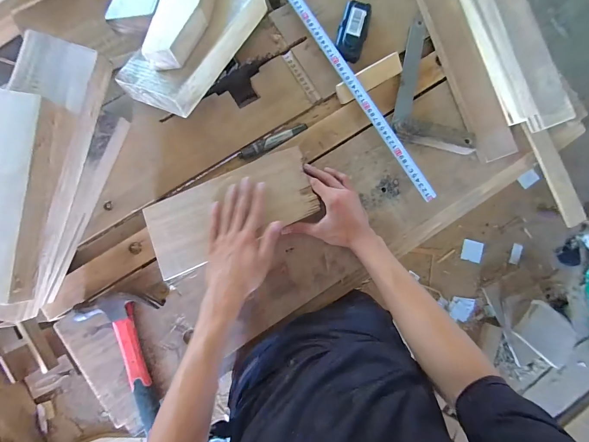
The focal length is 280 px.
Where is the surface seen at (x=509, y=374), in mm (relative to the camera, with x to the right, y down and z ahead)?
(1046, 747, 1375)

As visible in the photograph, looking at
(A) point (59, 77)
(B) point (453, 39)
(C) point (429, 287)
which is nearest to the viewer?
(A) point (59, 77)

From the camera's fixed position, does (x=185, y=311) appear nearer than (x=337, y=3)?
Yes

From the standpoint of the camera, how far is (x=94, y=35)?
534mm

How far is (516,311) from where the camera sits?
133.9 cm

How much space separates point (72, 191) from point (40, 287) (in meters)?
0.151

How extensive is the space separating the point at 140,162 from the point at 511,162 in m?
0.671

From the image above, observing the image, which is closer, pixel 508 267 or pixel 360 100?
pixel 360 100

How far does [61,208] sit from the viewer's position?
1.412ft

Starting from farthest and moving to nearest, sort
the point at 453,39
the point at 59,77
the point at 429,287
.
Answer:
the point at 429,287
the point at 453,39
the point at 59,77

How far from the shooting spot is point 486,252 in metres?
1.412

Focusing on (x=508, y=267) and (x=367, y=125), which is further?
(x=508, y=267)

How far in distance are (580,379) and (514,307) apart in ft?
1.626

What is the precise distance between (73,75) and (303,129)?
371 mm

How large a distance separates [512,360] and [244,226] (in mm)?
1613

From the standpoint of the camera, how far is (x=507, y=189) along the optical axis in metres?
1.420

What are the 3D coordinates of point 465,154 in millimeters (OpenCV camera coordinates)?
(313, -121, 516)

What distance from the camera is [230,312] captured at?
0.386m

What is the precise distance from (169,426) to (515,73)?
733mm

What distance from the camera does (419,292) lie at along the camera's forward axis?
1.368 feet

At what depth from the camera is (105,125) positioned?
46.6 cm

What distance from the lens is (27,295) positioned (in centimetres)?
39.5

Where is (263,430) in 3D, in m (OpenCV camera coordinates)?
(-0.035, 0.233, 0.314)
